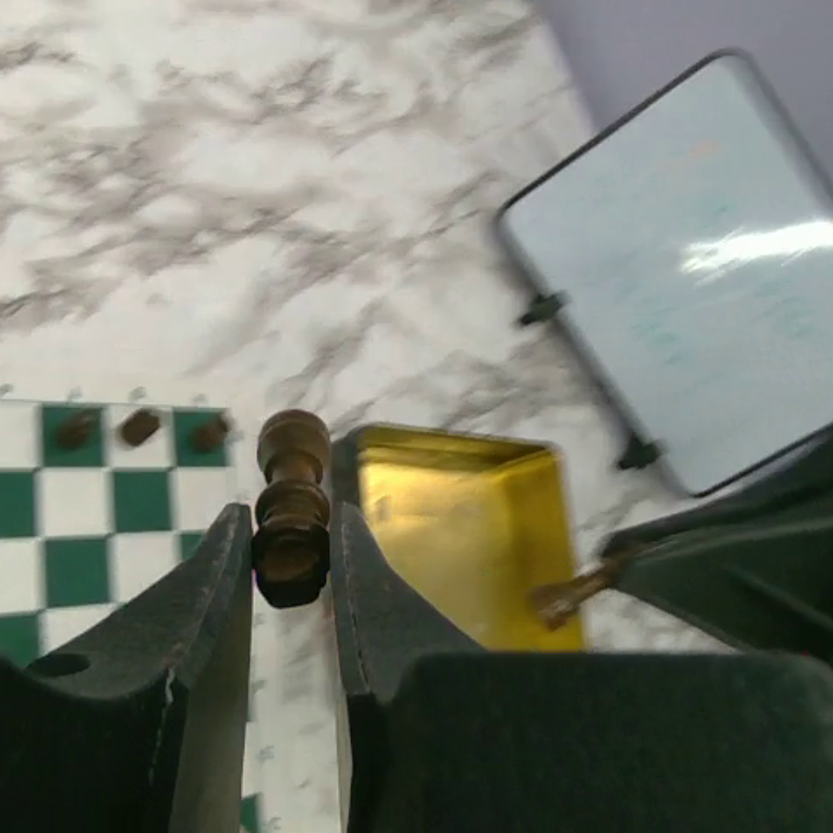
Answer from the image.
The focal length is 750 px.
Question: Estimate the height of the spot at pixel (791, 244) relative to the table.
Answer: 0.160 m.

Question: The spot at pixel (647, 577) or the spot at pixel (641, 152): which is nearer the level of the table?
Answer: The spot at pixel (641, 152).

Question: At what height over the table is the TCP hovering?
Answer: 0.283 m.

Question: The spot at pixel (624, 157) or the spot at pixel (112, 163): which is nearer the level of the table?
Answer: The spot at pixel (112, 163).

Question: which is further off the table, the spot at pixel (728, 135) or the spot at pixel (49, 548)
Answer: The spot at pixel (728, 135).

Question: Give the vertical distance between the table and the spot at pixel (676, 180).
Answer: 0.124 m.

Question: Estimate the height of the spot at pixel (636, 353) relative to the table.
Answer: 0.049 m.

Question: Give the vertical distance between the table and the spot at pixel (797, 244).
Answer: 0.163 m.

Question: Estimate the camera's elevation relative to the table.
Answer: 0.415 m.

